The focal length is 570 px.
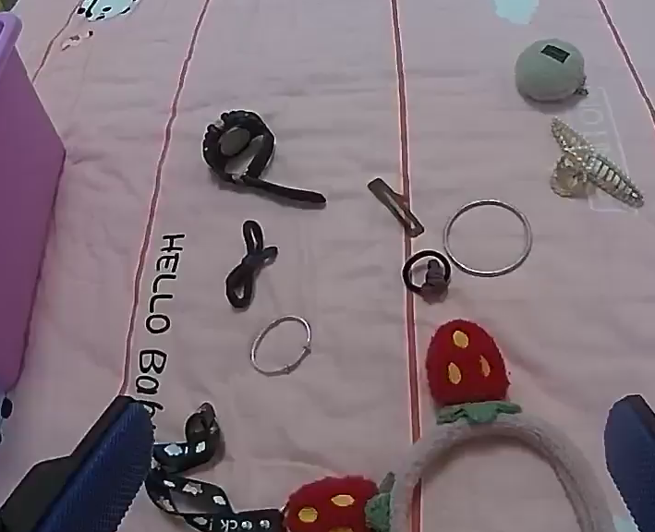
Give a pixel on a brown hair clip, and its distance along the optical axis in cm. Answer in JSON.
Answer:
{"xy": [395, 205], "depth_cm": 48.8}

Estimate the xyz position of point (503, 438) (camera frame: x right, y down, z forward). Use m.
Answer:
(0.123, 0.123, 0.376)

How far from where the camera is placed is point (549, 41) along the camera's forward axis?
49.9 centimetres

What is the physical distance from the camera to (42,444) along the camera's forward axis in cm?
43.8

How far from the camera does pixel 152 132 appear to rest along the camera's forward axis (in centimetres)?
59.0

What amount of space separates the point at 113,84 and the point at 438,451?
1.848 feet

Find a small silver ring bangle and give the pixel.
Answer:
[281,344]

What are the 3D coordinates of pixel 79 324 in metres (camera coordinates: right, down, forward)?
(-0.232, 0.055, 0.494)

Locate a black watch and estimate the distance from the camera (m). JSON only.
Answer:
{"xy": [243, 150], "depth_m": 0.556}

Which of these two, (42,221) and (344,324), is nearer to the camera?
(344,324)

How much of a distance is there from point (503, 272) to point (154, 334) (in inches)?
11.70

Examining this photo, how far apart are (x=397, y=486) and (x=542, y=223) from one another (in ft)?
0.809

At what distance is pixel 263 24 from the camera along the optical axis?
2.122 ft

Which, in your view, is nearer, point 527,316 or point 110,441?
point 110,441

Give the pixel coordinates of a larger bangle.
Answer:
(488, 237)

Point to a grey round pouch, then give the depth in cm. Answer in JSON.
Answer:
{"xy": [551, 70], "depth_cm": 48.0}

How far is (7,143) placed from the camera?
47.0 cm

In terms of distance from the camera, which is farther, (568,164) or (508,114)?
(508,114)

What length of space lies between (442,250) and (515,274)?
0.063 m

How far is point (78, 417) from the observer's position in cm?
44.7

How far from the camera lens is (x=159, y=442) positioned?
0.427 metres

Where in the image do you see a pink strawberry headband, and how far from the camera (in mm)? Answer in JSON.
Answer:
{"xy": [468, 488], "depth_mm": 364}

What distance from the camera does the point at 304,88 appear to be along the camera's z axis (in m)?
0.579
